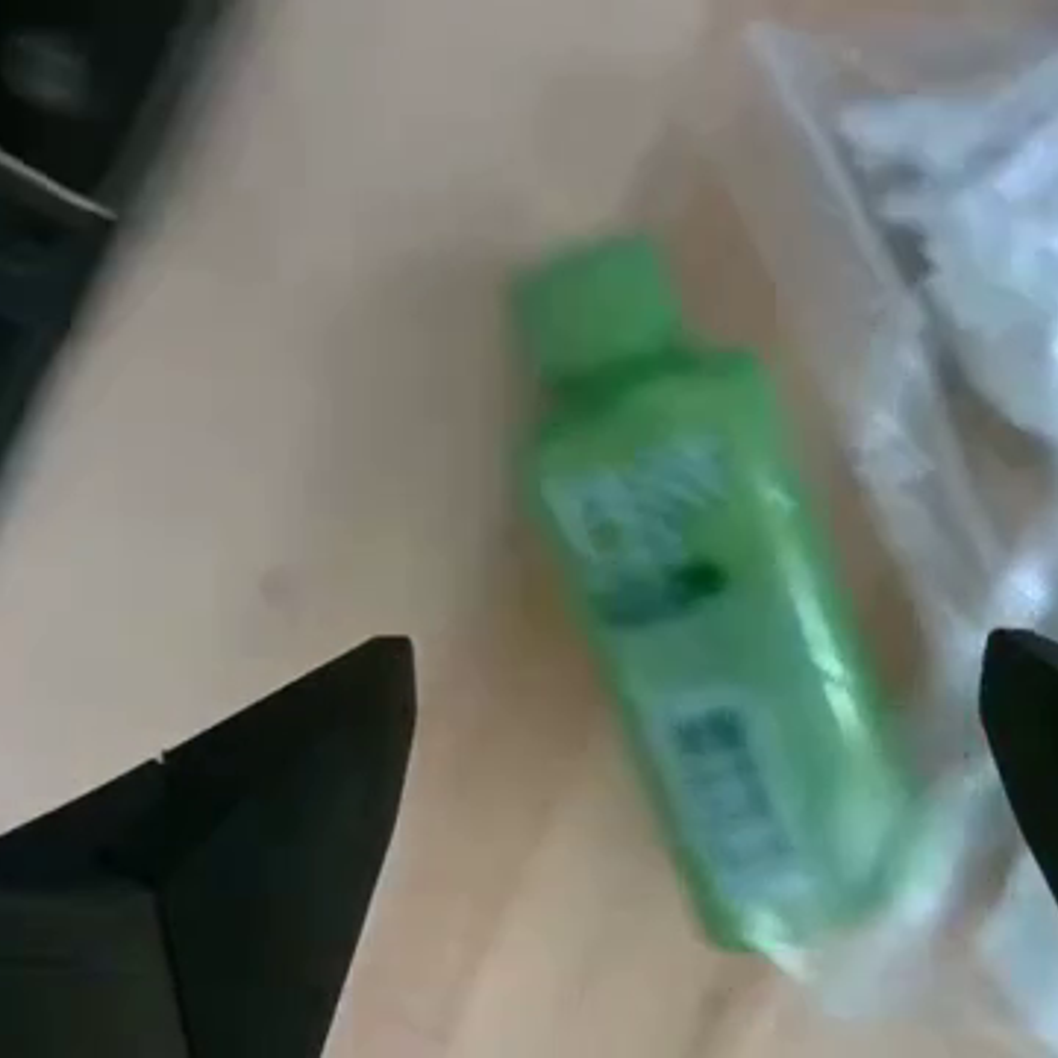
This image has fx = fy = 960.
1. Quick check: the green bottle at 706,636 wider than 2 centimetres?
yes
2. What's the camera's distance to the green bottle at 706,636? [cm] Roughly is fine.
12 centimetres
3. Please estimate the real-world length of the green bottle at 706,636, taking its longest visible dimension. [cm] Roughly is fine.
10 centimetres
